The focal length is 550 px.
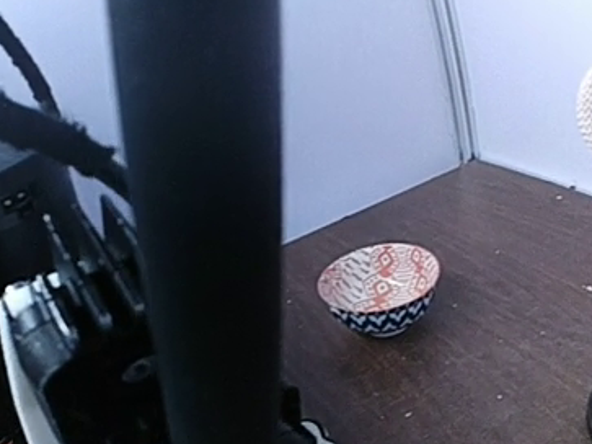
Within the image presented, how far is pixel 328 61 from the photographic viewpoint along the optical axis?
2.566 ft

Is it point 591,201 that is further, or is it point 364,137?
point 364,137

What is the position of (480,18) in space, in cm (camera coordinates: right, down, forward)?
(28.8, -31.0, 78.5)

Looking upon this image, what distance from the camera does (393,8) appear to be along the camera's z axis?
0.806 m

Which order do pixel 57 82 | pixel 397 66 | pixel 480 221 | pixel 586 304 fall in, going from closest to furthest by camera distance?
pixel 586 304 < pixel 57 82 < pixel 480 221 < pixel 397 66

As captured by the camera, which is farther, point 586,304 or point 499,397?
point 586,304

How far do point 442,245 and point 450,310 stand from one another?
0.440 ft

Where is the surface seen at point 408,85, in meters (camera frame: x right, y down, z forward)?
(0.180, -0.215, 0.850)

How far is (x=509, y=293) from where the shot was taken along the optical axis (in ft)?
1.753

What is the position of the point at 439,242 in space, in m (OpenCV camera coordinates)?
(0.175, 0.024, 0.659)

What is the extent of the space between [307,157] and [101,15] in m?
0.351

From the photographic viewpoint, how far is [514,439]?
14.54 inches

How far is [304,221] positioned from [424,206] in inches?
7.21

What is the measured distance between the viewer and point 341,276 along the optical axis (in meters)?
0.560

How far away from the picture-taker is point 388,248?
566 millimetres

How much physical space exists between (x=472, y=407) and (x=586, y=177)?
451 millimetres

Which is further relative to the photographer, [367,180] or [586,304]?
[367,180]

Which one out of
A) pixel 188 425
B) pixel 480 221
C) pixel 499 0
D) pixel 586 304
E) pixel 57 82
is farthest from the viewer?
pixel 499 0

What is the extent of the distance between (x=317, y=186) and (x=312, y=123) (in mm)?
95

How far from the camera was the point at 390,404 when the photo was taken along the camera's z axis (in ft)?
1.439

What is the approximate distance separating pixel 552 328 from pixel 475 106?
49.8cm

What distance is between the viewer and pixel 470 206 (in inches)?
28.63

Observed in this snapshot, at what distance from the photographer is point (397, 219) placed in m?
0.741
